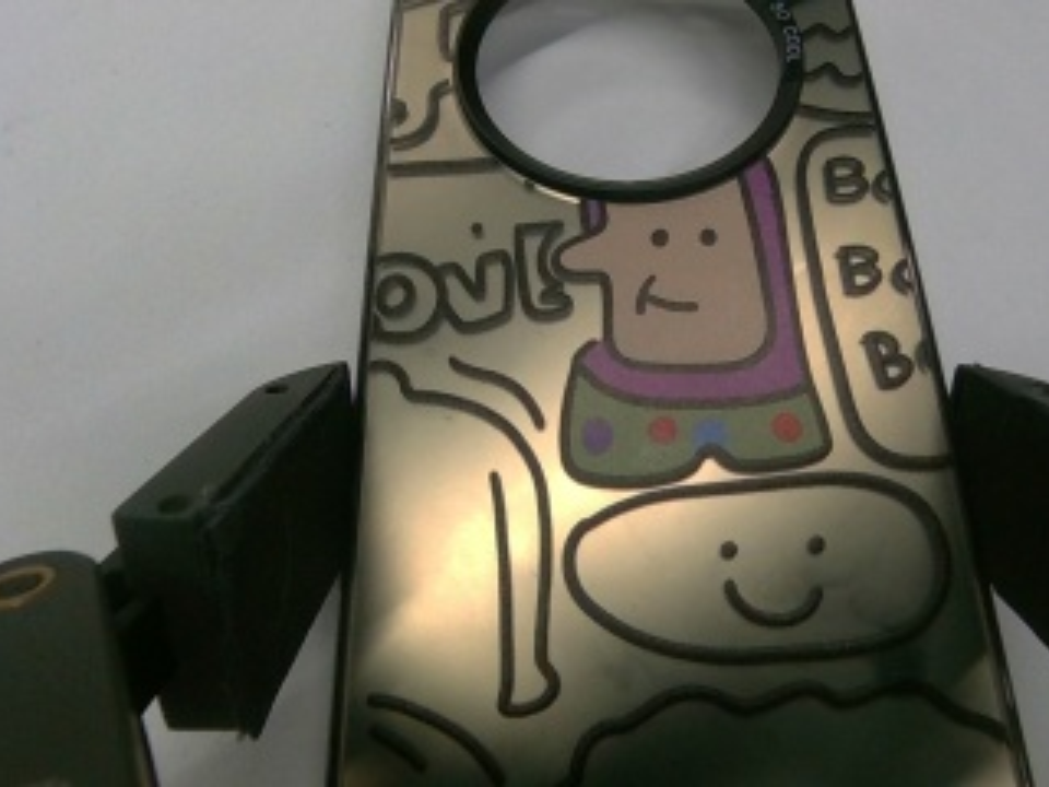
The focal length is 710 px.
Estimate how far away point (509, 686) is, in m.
0.074
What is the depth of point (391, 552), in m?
0.079
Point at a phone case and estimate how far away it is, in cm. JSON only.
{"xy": [667, 598], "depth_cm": 7.6}
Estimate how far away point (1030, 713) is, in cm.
8.9
